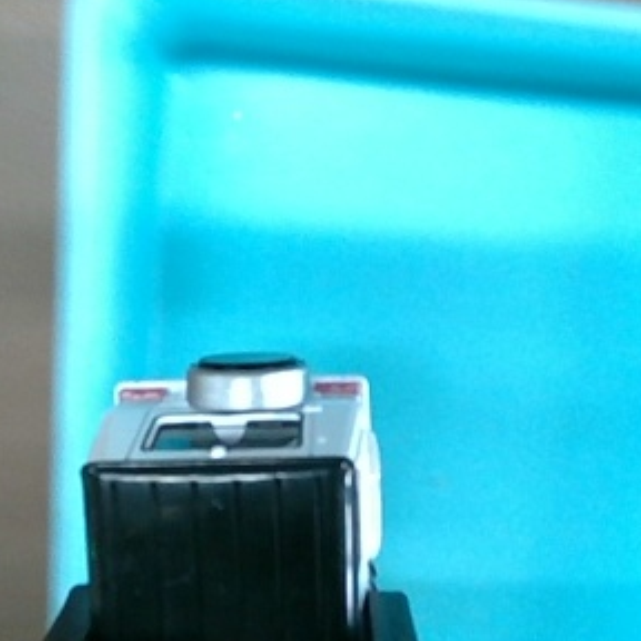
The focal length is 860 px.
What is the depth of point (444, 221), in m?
0.308
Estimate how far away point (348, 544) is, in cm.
13.9
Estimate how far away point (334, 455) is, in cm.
13.8
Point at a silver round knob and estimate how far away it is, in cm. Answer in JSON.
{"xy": [234, 379], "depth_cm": 15.8}
